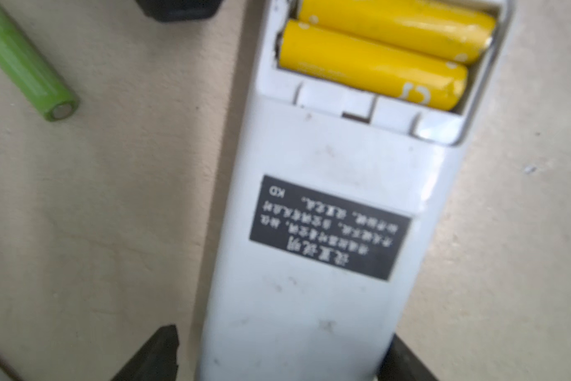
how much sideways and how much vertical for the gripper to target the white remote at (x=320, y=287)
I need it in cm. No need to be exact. right 1, up 3
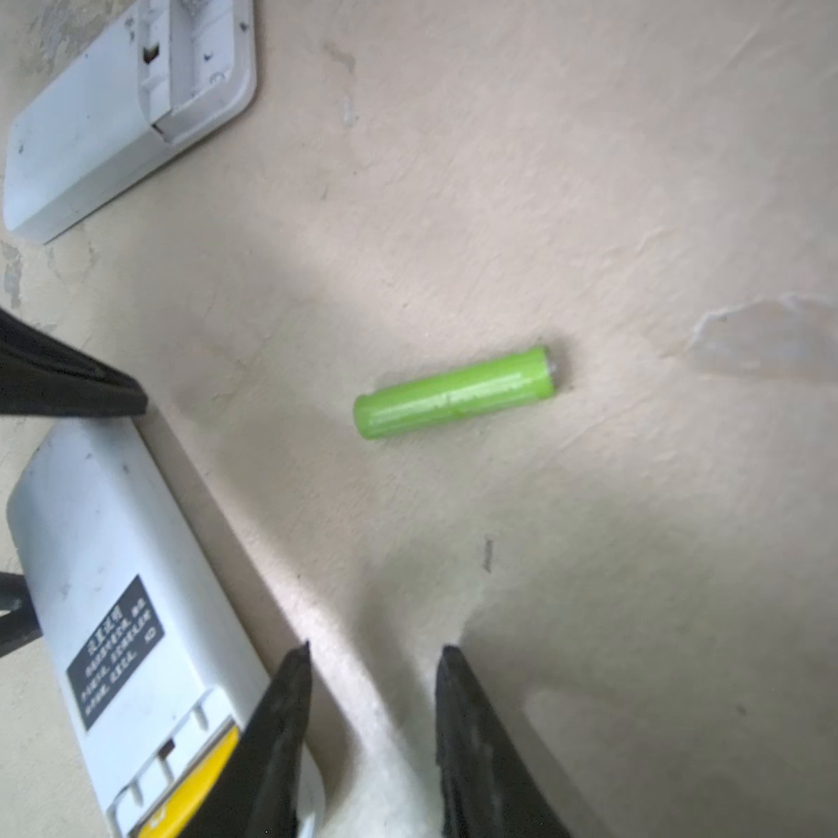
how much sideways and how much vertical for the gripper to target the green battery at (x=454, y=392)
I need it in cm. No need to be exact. right 2, up 5
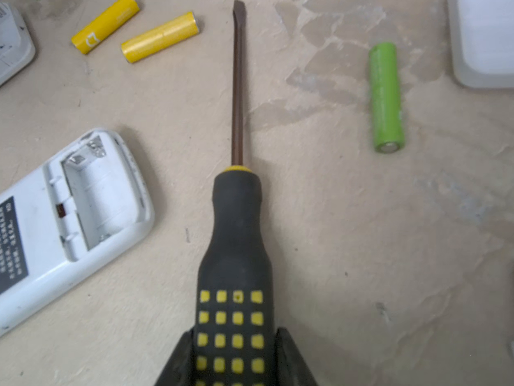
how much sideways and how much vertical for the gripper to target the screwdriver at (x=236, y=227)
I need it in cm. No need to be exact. right 0, up 4
